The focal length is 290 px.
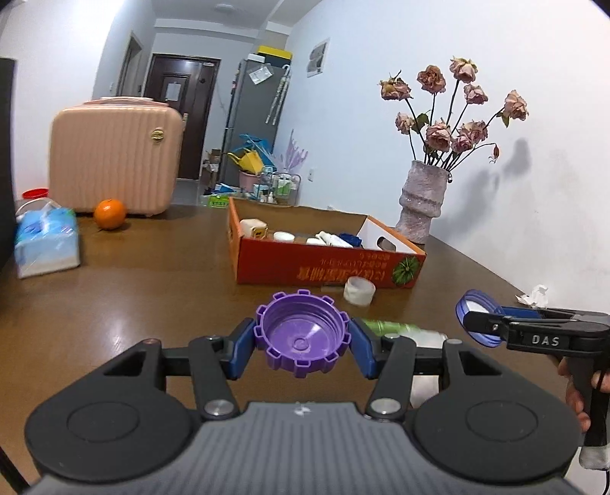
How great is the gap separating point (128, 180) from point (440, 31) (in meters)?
1.311

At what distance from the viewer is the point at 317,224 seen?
62.3 centimetres

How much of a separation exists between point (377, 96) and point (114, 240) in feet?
4.648

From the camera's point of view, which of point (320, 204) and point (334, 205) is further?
point (320, 204)

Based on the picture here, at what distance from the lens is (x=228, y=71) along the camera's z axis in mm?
3857

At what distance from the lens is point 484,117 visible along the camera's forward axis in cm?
73.7

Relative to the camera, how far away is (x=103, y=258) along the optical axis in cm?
35.3

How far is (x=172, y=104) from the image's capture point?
379.5 cm

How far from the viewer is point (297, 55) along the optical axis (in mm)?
2500

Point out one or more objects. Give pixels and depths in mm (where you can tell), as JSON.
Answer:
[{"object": "green bottle", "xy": [397, 329]}, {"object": "purple notched cap", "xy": [303, 333], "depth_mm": 144}, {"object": "translucent tape roll", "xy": [358, 290], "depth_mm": 392}, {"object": "pink suitcase", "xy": [113, 160], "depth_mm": 447}, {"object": "red cardboard box", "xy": [324, 269], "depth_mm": 413}, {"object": "tissue pack", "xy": [46, 242]}]

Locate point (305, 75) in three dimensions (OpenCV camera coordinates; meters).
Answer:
(0.022, -1.661, 2.260)

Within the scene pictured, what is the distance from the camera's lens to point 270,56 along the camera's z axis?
262.3 cm

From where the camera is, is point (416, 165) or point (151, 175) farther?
point (416, 165)

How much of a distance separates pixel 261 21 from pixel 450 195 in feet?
13.003

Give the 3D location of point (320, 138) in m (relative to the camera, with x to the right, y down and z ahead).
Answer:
(0.123, -0.849, 1.958)

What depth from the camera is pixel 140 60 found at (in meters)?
2.871

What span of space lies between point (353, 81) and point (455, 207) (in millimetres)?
1146

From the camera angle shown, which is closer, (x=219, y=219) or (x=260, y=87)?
(x=219, y=219)
